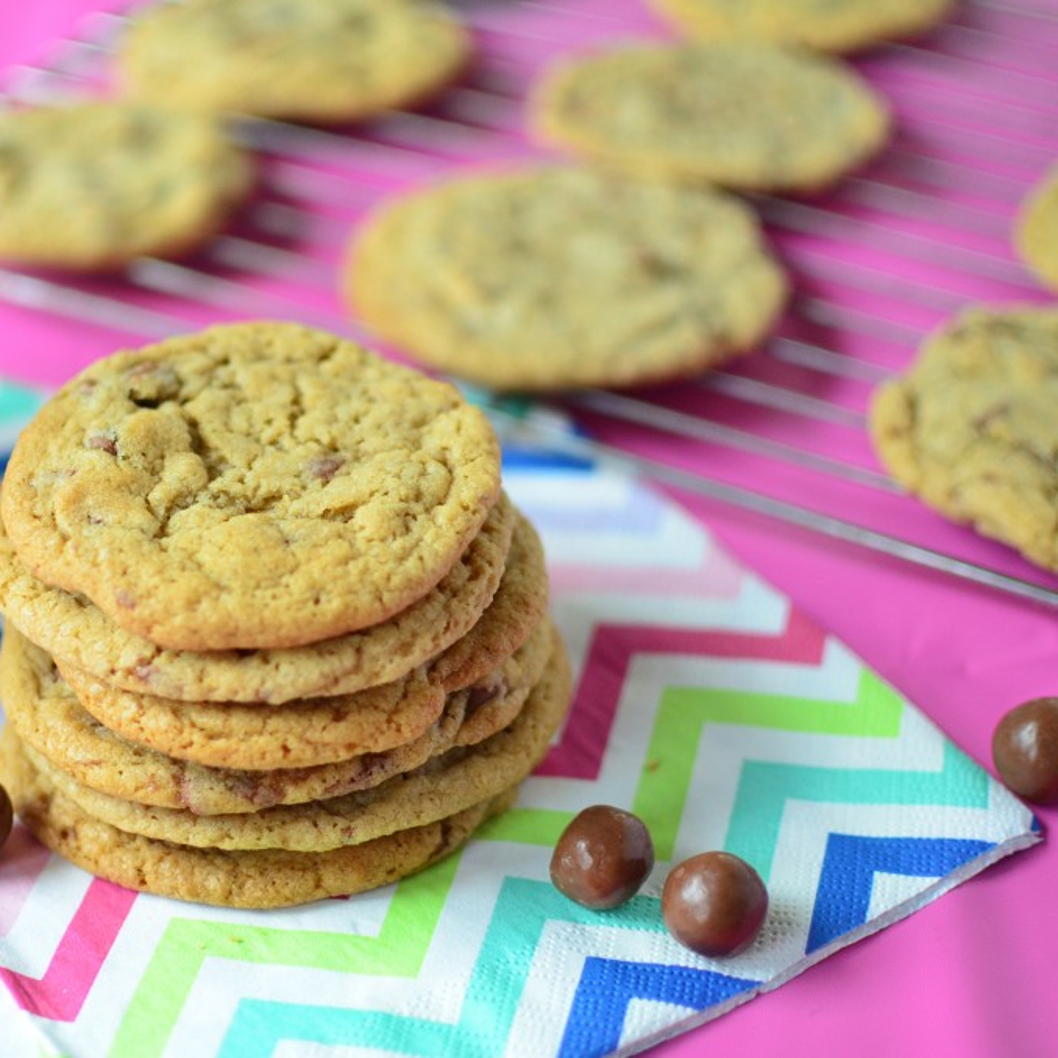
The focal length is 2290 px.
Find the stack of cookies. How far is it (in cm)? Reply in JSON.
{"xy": [266, 620], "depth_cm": 30.9}
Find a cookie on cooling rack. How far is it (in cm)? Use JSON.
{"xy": [567, 278], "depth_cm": 45.5}
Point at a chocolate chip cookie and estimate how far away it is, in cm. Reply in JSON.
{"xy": [248, 486], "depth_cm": 33.5}
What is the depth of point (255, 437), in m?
0.346
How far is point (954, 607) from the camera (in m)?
0.387
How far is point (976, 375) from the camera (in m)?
0.415
